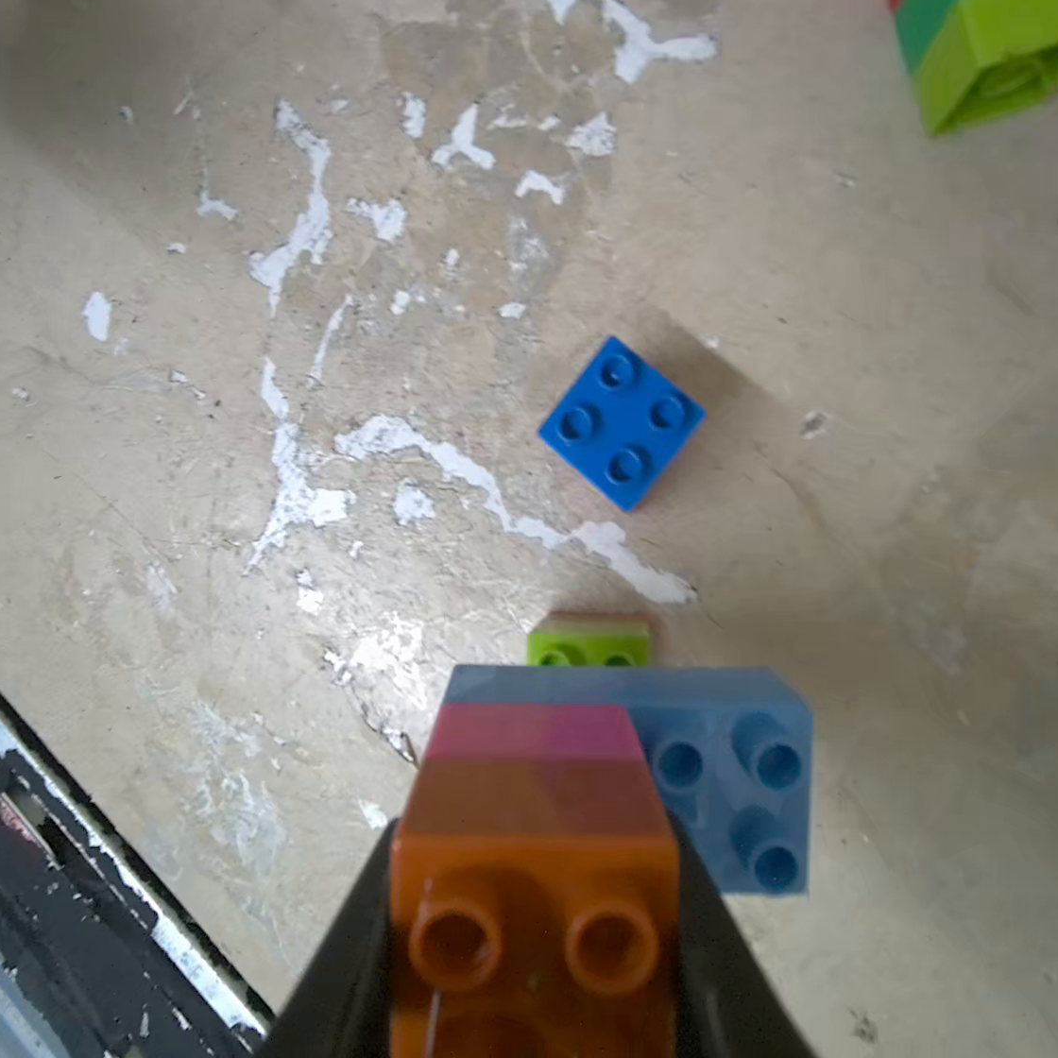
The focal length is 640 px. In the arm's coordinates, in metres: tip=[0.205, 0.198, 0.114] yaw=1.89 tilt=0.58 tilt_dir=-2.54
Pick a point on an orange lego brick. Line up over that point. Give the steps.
Orange lego brick: at (536, 847)
Going straight down, the gripper lands at: (525, 852)
Gap right in the picture ≈ 0.006 m
Gap up in the picture ≈ 0.012 m
Picture right, in the arm's axes = (cos(yaw), sin(yaw)) = (cos(1.89), sin(1.89)) = (-0.314, 0.949)
Picture up, in the arm's axes = (-sin(yaw), cos(yaw)) = (-0.949, -0.314)
Move = gap right · picture right + gap up · picture up = 0.006 · (-0.314, 0.949) + 0.012 · (-0.949, -0.314) = (-0.013, 0.002) m
Target = tip + move = (0.205, 0.198) + (-0.013, 0.002) = (0.192, 0.200) m
Distance to move = √((-0.013)² + 0.002²) = 0.013 m
Lined up before the move (within 0.02 m)? 0.013 < 0.02, so yes
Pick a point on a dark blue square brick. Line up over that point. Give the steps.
Dark blue square brick: at (623, 418)
Going straight down, the gripper lands at: (525, 852)
Gap right in the picture ≈ 0.013 m
Gap up in the picture ≈ 0.075 m
Picture right, in the arm's axes = (cos(yaw), sin(yaw)) = (cos(1.89), sin(1.89)) = (-0.314, 0.949)
Picture up, in the arm's axes = (-sin(yaw), cos(yaw)) = (-0.949, -0.314)
Move = gap right · picture right + gap up · picture up = 0.013 · (-0.314, 0.949) + 0.075 · (-0.949, -0.314) = (-0.075, -0.011) m
Target = tip + move = (0.205, 0.198) + (-0.075, -0.011) = (0.130, 0.187) m
Distance to move = √((-0.075)² + (-0.011)²) = 0.076 m
Lined up before the move (within 0.02 m)? 0.076 ≥ 0.02, so no
